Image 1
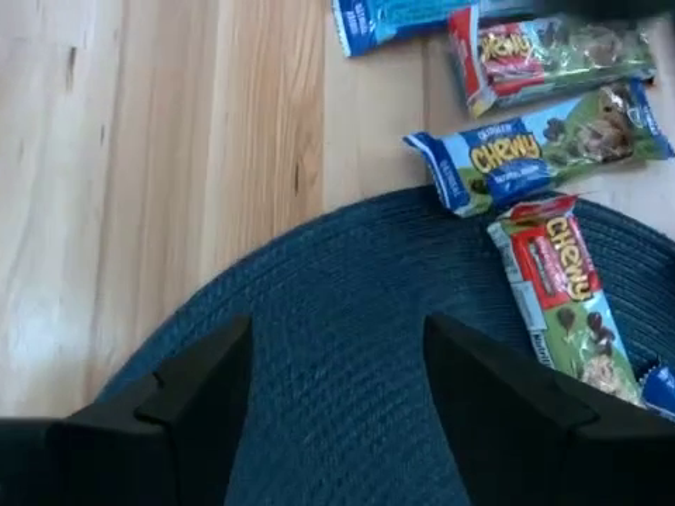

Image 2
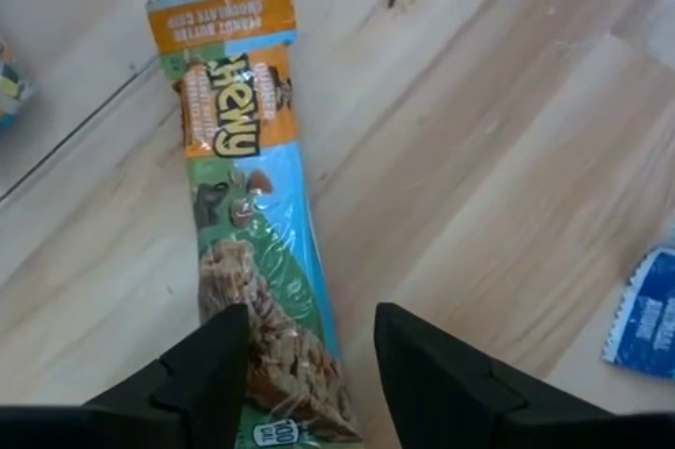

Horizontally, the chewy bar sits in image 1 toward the right.
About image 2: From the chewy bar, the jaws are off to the right as seen in the photo.
